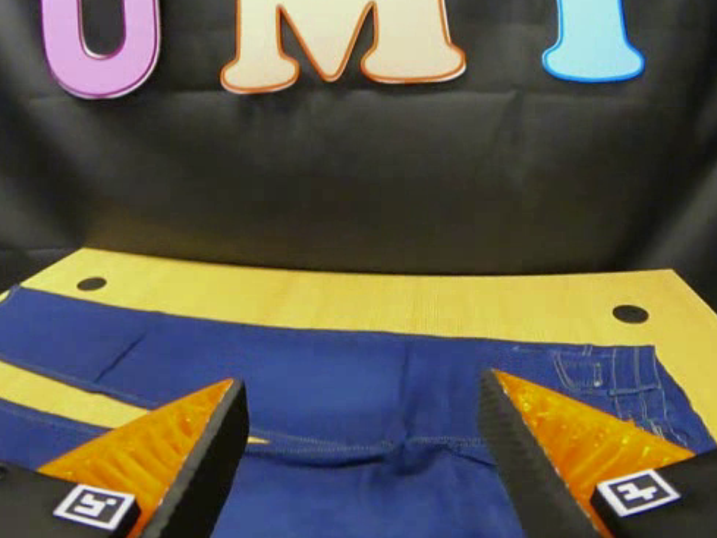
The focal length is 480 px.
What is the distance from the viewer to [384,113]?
65.5cm

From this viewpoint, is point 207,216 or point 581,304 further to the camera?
point 207,216

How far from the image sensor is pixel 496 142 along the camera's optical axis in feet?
2.181

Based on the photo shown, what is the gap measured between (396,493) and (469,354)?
0.220m

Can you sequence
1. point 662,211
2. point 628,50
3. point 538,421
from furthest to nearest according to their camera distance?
1. point 662,211
2. point 628,50
3. point 538,421

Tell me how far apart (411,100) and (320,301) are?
358 millimetres

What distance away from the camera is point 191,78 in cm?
63.9

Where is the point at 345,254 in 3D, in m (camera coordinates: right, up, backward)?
(-0.022, 0.027, -0.785)

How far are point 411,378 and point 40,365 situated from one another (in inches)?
17.77

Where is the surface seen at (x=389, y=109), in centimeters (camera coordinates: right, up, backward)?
(4.6, 26.4, -65.0)

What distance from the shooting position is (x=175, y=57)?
621mm

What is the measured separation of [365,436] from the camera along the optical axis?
1.380ft

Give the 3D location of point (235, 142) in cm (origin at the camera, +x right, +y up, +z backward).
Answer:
(-19.5, 21.9, -69.4)

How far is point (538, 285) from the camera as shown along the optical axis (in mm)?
682

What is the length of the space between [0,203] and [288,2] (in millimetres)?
746

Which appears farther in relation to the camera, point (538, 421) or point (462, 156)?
point (462, 156)

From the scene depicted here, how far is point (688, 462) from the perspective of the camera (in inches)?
3.18

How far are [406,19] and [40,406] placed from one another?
2.449 feet

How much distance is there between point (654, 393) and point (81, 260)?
3.028ft

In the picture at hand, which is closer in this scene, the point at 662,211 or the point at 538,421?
the point at 538,421

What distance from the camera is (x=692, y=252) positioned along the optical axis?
73.2cm

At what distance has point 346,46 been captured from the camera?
1.972ft

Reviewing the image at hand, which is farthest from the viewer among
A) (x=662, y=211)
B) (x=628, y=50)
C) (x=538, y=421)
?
(x=662, y=211)
